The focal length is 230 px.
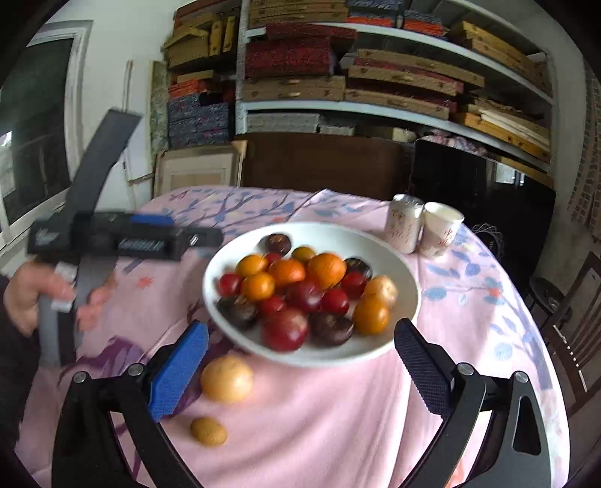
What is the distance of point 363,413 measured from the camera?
157 mm

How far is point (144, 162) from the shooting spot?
3.837ft

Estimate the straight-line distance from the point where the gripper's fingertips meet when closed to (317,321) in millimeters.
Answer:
84

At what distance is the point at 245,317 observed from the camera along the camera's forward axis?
0.675ft

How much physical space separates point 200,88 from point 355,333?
1.659 metres

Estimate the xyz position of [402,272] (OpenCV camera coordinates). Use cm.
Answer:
(13.1, 2.2, 28.4)

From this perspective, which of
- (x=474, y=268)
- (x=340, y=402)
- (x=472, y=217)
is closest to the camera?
(x=340, y=402)

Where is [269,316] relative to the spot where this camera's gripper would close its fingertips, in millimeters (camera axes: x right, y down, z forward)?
(-32, 20, 82)

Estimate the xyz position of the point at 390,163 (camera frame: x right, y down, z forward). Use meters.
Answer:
(0.429, -0.447, 1.001)

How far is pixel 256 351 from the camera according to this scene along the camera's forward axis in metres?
0.172

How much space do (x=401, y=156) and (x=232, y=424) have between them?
116.1cm

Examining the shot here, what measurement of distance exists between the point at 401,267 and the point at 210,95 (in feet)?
5.254

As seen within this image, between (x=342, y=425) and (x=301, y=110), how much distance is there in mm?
1296

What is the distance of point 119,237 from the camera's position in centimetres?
10.8

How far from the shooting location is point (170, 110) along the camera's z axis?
3.835 feet

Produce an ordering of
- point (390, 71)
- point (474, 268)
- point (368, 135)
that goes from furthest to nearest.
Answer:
point (368, 135), point (390, 71), point (474, 268)

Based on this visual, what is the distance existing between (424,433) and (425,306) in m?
0.168

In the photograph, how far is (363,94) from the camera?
0.886 meters

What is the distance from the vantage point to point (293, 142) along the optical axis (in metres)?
1.081

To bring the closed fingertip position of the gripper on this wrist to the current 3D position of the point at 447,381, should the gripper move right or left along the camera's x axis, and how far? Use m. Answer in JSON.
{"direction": "right", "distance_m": 0.050}

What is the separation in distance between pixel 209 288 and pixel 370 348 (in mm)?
175

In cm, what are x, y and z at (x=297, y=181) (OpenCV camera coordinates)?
(-2.5, -38.4, 115.8)

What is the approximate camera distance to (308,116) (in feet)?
3.436

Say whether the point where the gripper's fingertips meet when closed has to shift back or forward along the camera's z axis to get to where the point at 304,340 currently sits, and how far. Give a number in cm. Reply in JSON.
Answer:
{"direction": "forward", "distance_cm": 5.8}

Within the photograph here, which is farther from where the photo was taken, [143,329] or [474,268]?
[474,268]

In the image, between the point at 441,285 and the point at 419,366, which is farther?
the point at 441,285

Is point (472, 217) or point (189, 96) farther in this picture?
point (189, 96)
